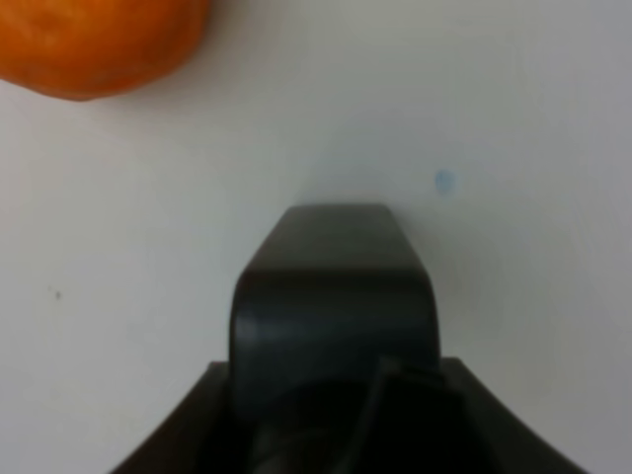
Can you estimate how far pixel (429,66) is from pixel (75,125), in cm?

Somewhere around 10.5 cm.

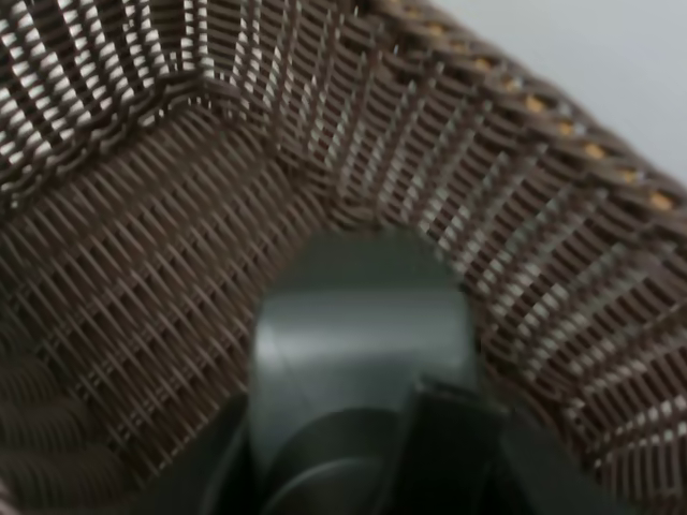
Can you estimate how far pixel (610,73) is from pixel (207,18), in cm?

Somewhere around 19.4 cm.

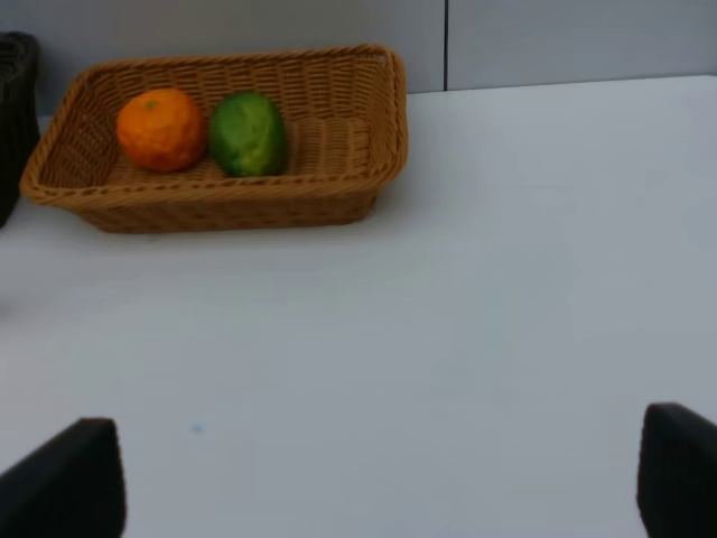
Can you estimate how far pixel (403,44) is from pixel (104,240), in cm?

Somewhere around 31.0 cm.

